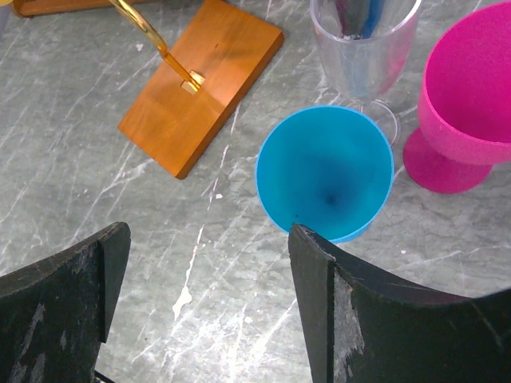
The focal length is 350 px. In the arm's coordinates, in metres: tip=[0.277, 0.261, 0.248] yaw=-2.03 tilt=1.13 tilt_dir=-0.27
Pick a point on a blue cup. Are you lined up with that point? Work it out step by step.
Blue cup: pixel (324, 165)
Where the gripper would land if lowered straight down: (302, 254)
Error right in the picture ≈ 0.037 m
Error up in the picture ≈ 0.064 m
Picture right, in the arm's axes = (cos(yaw), sin(yaw)) = (cos(-2.03), sin(-2.03)) = (-0.443, -0.896)
Picture up, in the arm's axes = (-sin(yaw), cos(yaw)) = (0.896, -0.443)
Move = error right × picture right + error up × picture up = 0.037 × (-0.443, -0.896) + 0.064 × (0.896, -0.443) = (0.041, -0.062) m
Target = tip + move = (0.277, 0.261) + (0.041, -0.062) = (0.318, 0.199) m
Length of the move = √(0.041² + (-0.062)²) = 0.074 m
Lined up (within 0.02 m)? 0.074 ≥ 0.02, so no
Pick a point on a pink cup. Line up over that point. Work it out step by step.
Pink cup: pixel (487, 95)
Where the gripper would land if lowered straight down: (302, 254)
Error right in the picture ≈ 0.153 m
Error up in the picture ≈ 0.104 m
Picture right, in the arm's axes = (cos(yaw), sin(yaw)) = (cos(-2.03), sin(-2.03)) = (-0.443, -0.896)
Picture up, in the arm's axes = (-sin(yaw), cos(yaw)) = (0.896, -0.443)
Move = error right × picture right + error up × picture up = 0.153 × (-0.443, -0.896) + 0.104 × (0.896, -0.443) = (0.025, -0.183) m
Target = tip + move = (0.277, 0.261) + (0.025, -0.183) = (0.302, 0.078) m
Length of the move = √(0.025² + (-0.183)²) = 0.185 m
Lined up before the move (within 0.02 m)? 0.185 ≥ 0.02, so no
